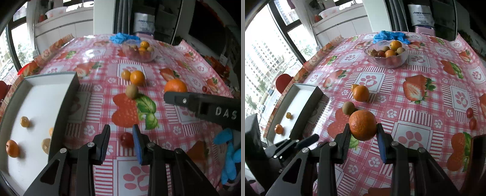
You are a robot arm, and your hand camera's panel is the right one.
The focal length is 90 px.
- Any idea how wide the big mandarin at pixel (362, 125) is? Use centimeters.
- around 3.1 centimeters
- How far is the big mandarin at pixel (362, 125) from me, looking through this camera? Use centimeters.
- around 9.7 centimeters
